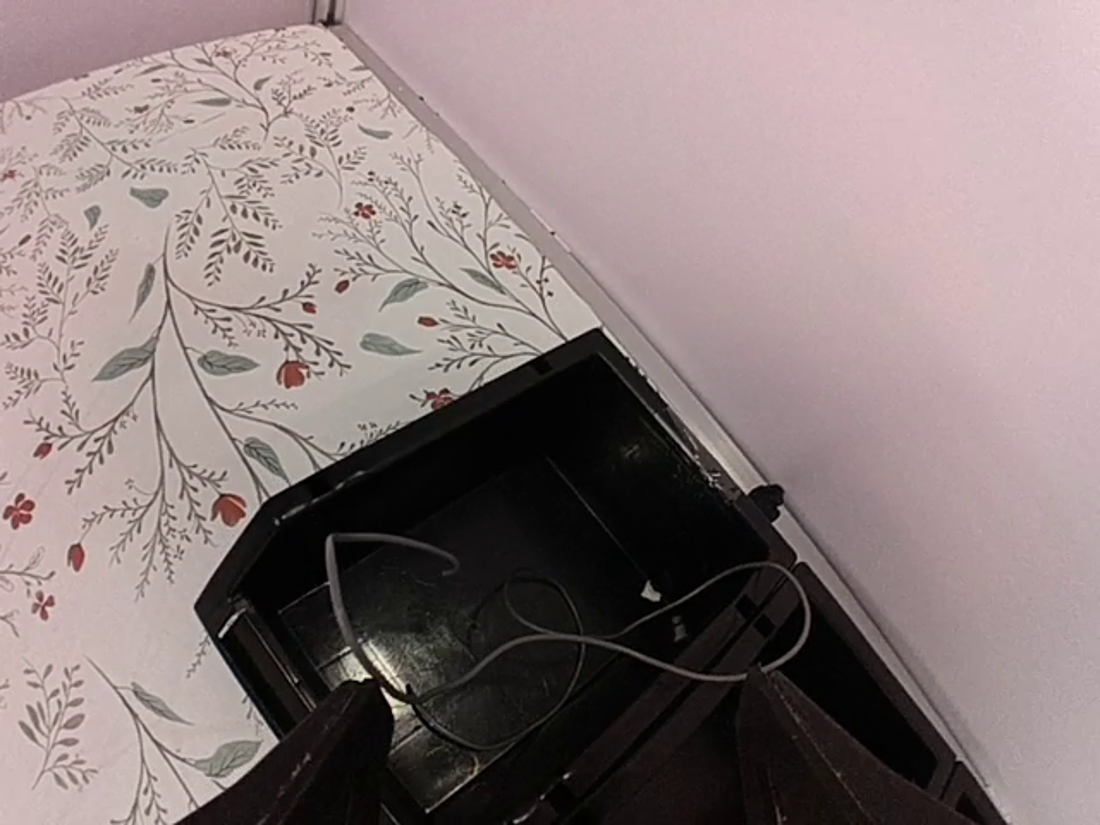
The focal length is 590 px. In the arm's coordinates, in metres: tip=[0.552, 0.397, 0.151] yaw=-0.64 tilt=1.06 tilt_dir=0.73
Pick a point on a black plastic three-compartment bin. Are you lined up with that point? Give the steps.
Black plastic three-compartment bin: pixel (562, 473)
Spot straight below the gripper: (441, 730)
Offset right in the image ≈ 0.050 m
Offset up in the image ≈ 0.118 m
Image right, in the arm's axes = (cos(yaw), sin(yaw)) = (cos(-0.64), sin(-0.64)) = (0.802, -0.597)
Image up, in the arm's axes = (-sin(yaw), cos(yaw)) = (0.597, 0.802)
Move = offset right × image right + offset up × image up = 0.050 × (0.802, -0.597) + 0.118 × (0.597, 0.802) = (0.111, 0.065) m
New position = tip + move = (0.552, 0.397) + (0.111, 0.065) = (0.663, 0.462) m
Distance to move = √(0.111² + 0.065²) = 0.129 m
Lined up (within 0.02 m)? 0.129 ≥ 0.02, so no
